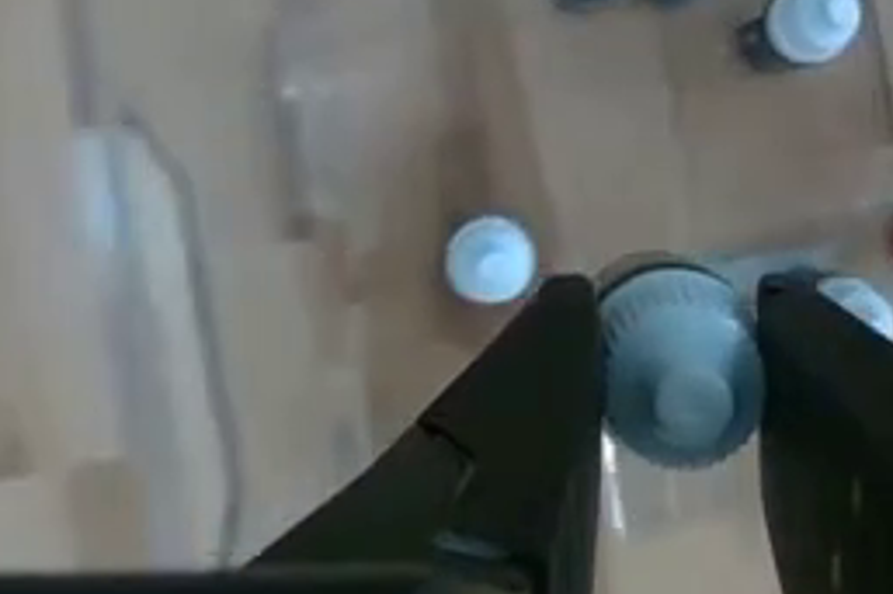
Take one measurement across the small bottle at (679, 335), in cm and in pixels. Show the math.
Physical size ≈ 1.8 cm
Edge pixels: (675, 261), (688, 465)
Size in the image = sqrt((688 - 675)^2 + (465 - 261)^2) = 204 px
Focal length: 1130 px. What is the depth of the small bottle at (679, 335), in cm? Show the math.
Depth = focal length * physical size / size in the image = 1130 * 1.8 / 204 = 10.0 cm
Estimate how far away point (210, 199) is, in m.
0.263
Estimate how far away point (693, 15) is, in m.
0.280
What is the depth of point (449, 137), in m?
0.271
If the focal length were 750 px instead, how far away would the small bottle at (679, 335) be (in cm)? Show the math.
Depth = focal length * physical size / size in the image = 750 * 1.8 / 204 = 6.6 cm
